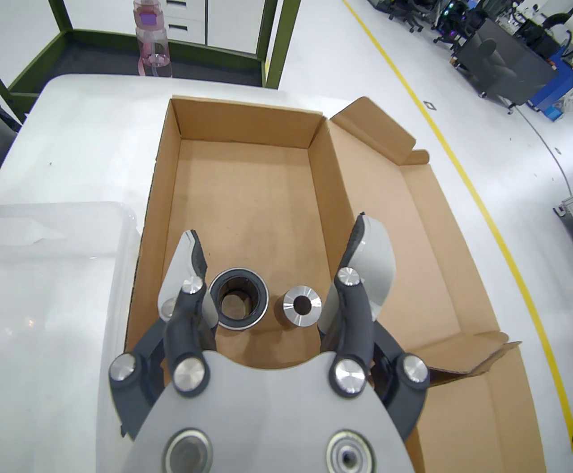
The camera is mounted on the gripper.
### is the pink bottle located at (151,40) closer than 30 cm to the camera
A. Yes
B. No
B

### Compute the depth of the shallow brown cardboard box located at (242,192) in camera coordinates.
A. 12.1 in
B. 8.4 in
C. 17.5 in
A

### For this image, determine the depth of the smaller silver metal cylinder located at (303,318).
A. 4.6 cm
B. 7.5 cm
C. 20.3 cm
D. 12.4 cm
C

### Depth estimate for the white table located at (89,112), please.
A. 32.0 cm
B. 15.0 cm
A

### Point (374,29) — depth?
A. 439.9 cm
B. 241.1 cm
B

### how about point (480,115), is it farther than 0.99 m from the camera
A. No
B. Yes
B

